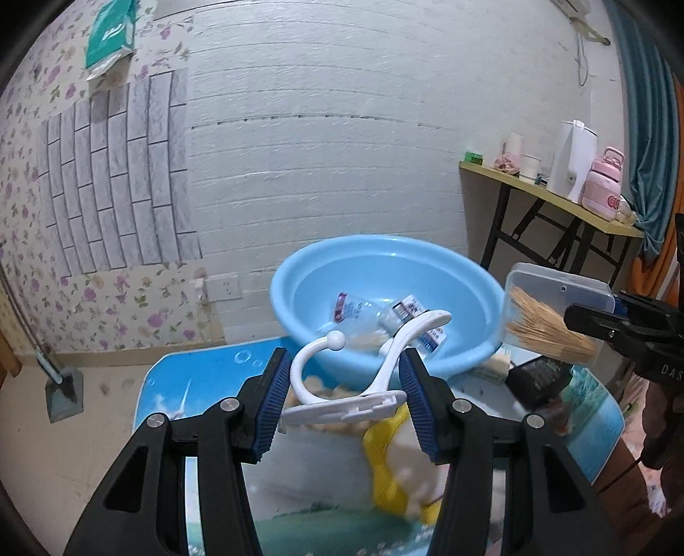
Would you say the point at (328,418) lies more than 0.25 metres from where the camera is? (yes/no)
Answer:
no
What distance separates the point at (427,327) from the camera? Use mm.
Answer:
137
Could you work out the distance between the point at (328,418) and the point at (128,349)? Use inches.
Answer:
44.9
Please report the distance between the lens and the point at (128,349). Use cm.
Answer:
79.2
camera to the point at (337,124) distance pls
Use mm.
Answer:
642
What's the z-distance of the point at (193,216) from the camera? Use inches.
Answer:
25.8
